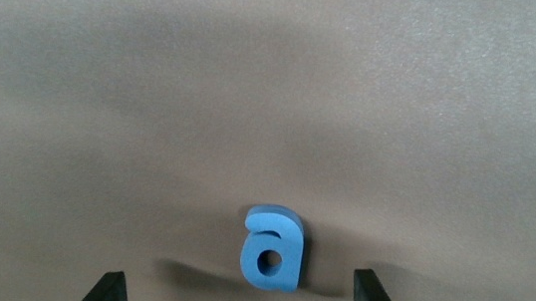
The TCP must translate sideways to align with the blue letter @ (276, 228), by 14 mm to the right.
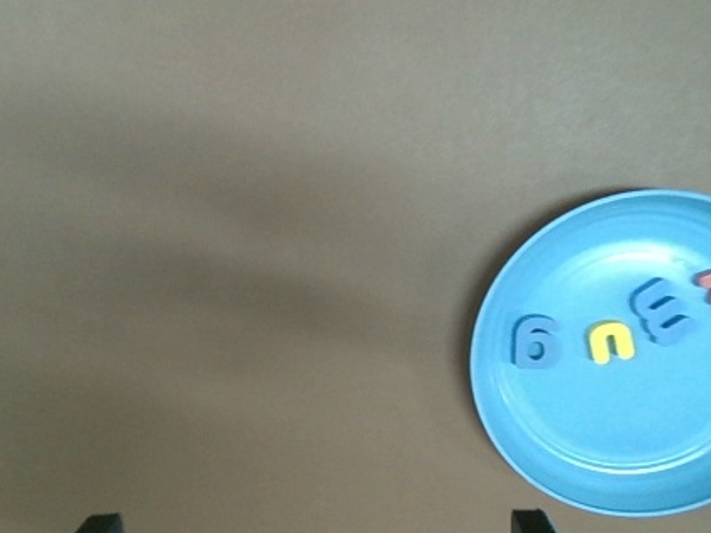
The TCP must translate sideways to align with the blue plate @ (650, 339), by 182 mm to the right.
